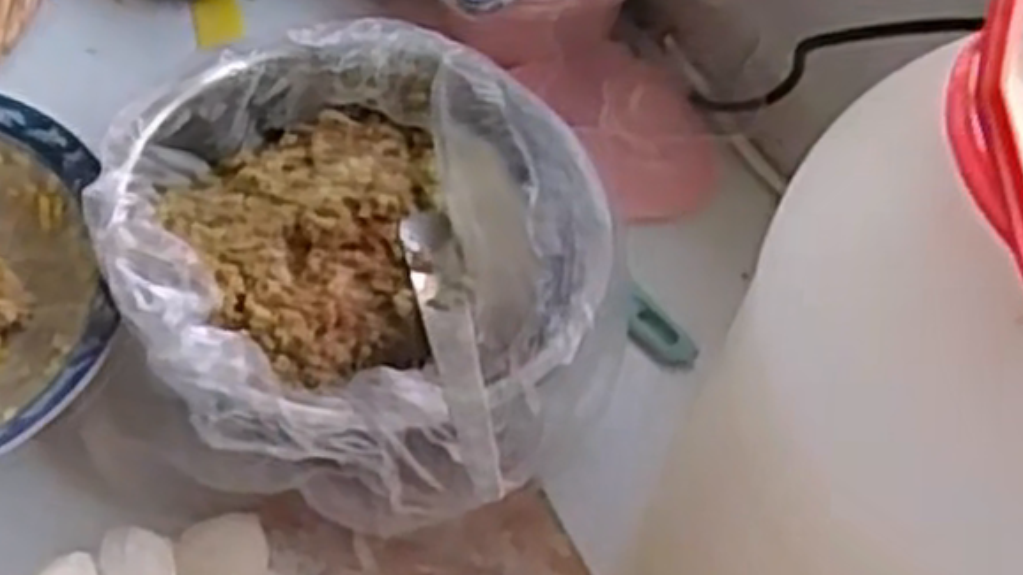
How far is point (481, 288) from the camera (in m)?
0.524
